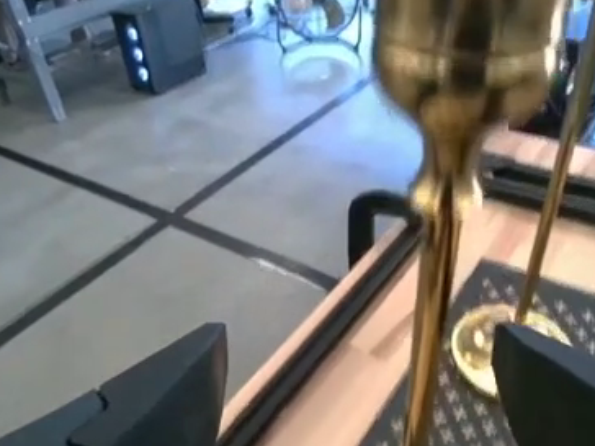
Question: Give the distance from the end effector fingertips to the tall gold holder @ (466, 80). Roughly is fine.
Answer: ~56 mm.

